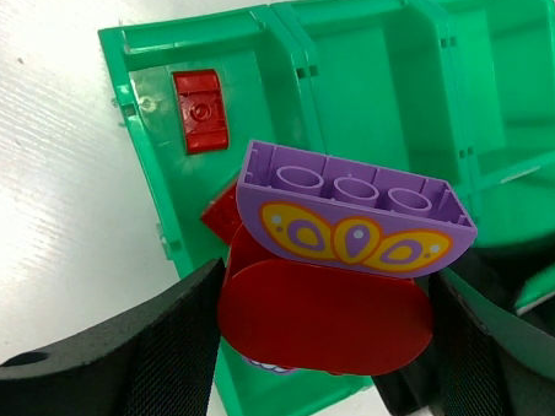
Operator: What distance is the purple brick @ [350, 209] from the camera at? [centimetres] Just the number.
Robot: 11.2
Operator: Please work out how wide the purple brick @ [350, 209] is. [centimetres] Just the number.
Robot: 3.0
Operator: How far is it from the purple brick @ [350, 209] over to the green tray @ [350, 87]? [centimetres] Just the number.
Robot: 33.2
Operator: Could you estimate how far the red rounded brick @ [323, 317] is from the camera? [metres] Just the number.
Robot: 0.137
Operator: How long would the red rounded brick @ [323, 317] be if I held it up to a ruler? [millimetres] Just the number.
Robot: 63
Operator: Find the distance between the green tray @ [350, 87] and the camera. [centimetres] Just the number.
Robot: 42.6
